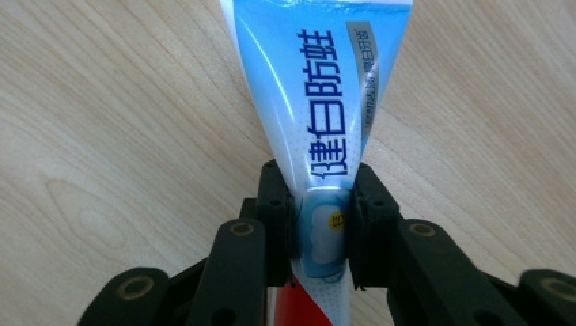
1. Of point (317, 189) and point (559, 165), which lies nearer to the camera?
Point (317, 189)
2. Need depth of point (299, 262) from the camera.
About 3.5 inches
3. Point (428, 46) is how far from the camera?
About 5.3 inches
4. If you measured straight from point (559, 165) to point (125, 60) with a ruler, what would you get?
About 8.3 inches
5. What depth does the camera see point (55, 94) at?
About 5.2 inches
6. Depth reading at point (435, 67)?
About 5.4 inches
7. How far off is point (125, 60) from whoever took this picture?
About 5.1 inches
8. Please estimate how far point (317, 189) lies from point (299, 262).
About 1.0 inches
